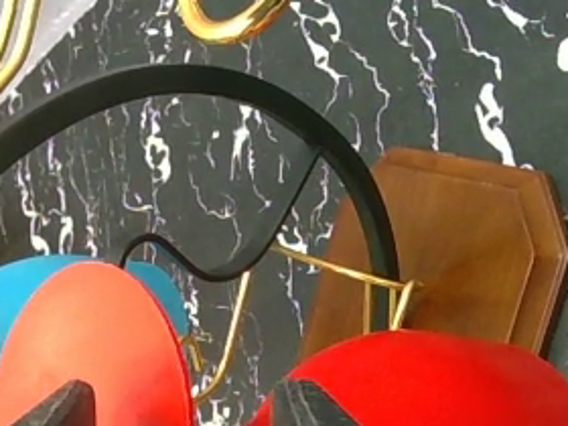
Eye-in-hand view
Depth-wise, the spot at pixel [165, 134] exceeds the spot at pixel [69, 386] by 466 mm.
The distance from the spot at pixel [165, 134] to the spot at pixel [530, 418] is 423 mm.
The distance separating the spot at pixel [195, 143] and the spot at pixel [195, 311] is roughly 120 mm.
